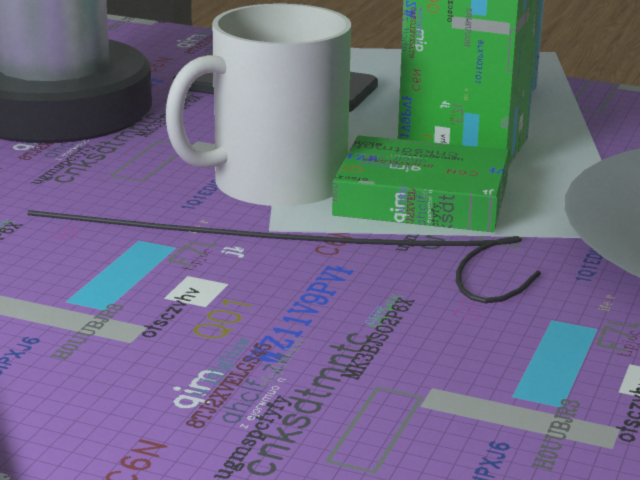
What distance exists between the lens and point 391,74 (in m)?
1.070

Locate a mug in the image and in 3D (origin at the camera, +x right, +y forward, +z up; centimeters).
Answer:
[272, 103], at (-2.8, 82.0, 7.9)

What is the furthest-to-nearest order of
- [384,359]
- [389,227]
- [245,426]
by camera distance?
[389,227], [384,359], [245,426]

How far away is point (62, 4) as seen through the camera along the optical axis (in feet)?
3.028

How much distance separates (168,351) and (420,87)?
11.20 inches

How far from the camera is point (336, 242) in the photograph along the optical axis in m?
0.805

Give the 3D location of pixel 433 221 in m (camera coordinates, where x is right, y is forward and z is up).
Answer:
(0.066, 0.823, 0.011)

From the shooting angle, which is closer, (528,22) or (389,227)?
(389,227)

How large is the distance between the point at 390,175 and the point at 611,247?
5.53 inches

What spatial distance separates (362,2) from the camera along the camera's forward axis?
159.50 inches

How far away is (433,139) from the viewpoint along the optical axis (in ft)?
2.959

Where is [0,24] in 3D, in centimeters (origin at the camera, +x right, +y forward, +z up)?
(-21.1, 93.7, 14.3)

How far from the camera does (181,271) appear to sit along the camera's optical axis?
2.526 feet

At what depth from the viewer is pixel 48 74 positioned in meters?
0.940

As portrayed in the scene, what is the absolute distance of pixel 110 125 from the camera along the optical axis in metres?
0.944

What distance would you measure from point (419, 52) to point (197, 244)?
0.195 m

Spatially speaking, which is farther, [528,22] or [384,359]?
[528,22]

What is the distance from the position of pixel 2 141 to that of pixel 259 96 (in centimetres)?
21.1
